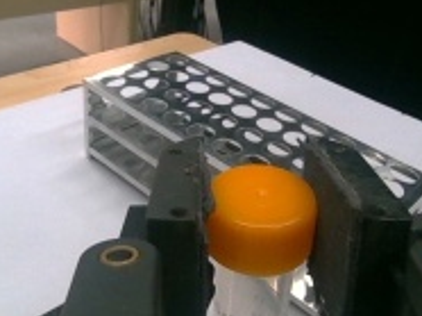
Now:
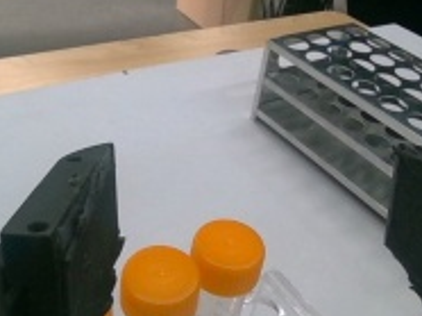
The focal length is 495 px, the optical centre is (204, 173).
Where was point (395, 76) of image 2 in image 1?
[208, 102]
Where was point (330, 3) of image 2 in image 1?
[202, 18]
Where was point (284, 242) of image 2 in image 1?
hidden
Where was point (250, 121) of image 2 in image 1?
[85, 160]
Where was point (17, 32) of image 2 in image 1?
out of view
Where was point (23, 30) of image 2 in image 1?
out of view
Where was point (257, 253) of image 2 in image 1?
out of view
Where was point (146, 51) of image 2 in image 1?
out of view
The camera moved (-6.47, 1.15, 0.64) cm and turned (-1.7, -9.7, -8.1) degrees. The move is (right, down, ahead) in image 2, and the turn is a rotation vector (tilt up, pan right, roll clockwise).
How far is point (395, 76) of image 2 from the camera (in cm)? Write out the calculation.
In image 1: (208, 102)
Lens distortion: small
Without the rotation = (208, 102) rotated by (1.7, 9.7, 8.1) degrees = (304, 93)
Parallax in x = 304 − 395 = -91 px
Pixels from centre = 304 − 204 = 100 px
Depth = (focal length × move right − pixels from centre × move ahead) ÷ parallax = (495 × (-6.47) − 100 × 0.64) ÷ (-91) = (-3202.65 − 64) ÷ (-91) = -3266.65 ÷ (-91) = 35.9 cm
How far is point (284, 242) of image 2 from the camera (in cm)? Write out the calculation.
In image 1: hidden, so can't triangulate
Depth by eye ≈ 31.4 cm
